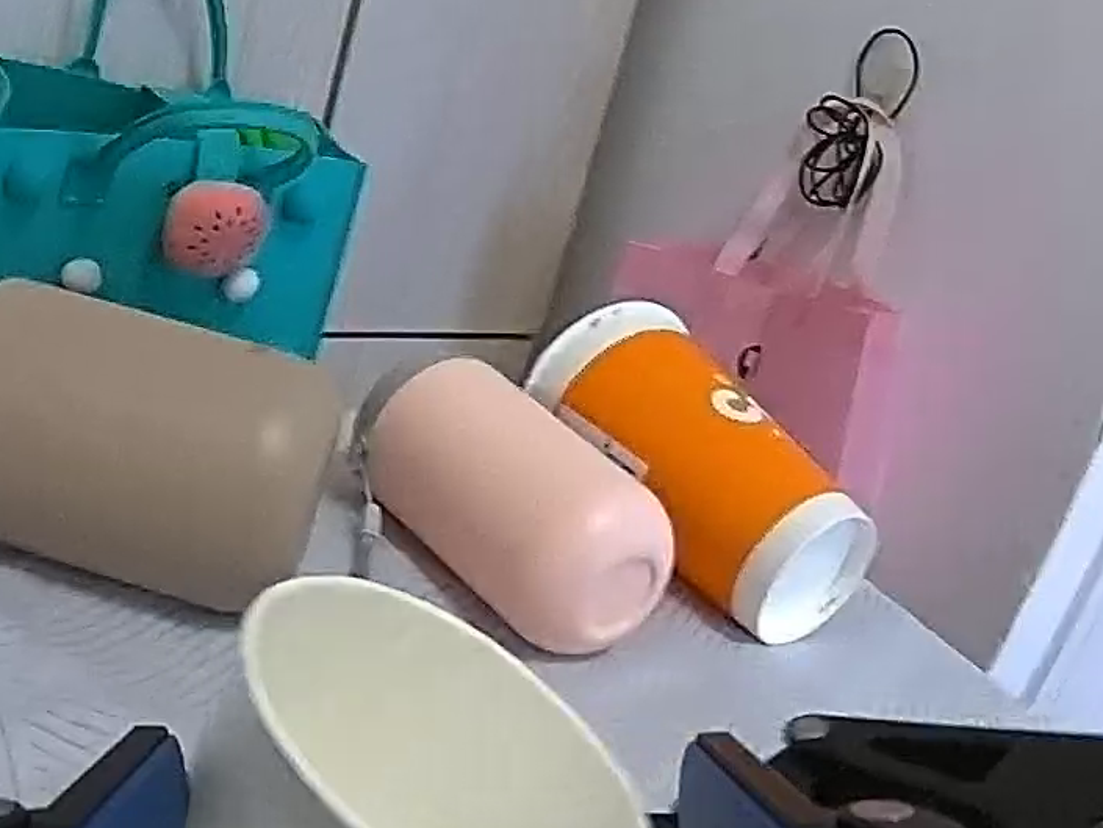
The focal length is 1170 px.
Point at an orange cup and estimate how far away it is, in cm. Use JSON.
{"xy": [779, 542], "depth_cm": 38.9}
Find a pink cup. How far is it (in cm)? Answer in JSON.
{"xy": [553, 536], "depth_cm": 34.1}
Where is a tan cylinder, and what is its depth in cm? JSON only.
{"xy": [144, 451], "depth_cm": 29.8}
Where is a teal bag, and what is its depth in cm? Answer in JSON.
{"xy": [66, 162], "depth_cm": 71.0}
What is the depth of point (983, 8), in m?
0.86
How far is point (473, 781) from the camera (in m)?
0.17
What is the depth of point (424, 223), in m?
1.16
